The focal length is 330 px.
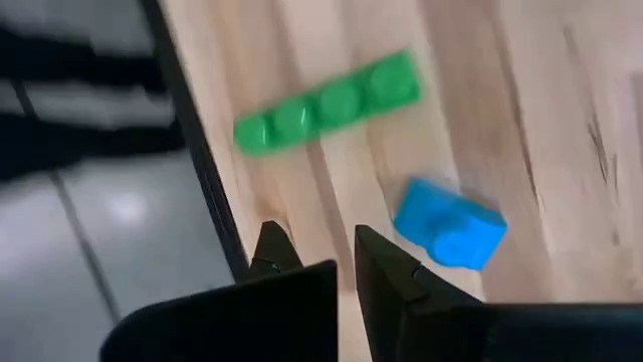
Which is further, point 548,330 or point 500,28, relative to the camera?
point 500,28

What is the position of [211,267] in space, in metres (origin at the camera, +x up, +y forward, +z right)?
(-0.352, 1.325, -0.473)

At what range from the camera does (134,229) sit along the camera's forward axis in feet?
4.601

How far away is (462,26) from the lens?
198mm

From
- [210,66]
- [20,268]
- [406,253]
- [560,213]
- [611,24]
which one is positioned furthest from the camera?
[20,268]

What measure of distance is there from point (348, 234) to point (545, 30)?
7.11 inches

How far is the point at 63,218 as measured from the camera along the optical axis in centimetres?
151.6

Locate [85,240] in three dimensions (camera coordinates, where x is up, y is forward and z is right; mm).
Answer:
(-278, 1508, -1128)

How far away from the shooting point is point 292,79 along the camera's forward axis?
9.34 inches

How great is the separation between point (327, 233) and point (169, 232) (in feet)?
4.212

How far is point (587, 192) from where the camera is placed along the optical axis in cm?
19.8

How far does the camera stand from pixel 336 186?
24.6 cm

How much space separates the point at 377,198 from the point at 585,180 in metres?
0.129

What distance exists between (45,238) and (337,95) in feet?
6.551

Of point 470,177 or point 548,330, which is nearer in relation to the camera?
point 548,330

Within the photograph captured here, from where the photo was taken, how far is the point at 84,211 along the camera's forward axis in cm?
146.7

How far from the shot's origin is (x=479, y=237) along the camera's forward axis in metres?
0.187
